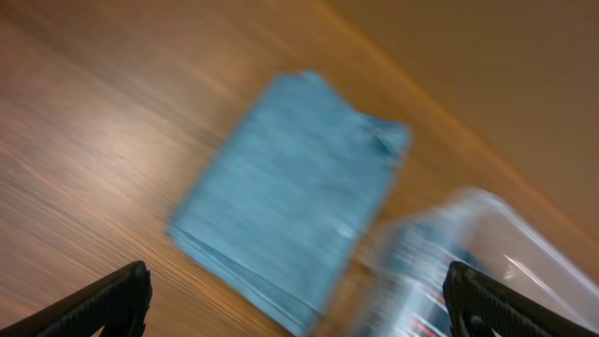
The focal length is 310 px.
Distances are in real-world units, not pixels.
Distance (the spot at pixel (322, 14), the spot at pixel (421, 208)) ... 29 centimeters
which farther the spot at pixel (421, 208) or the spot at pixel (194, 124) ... the spot at pixel (421, 208)
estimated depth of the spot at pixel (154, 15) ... 34 centimeters
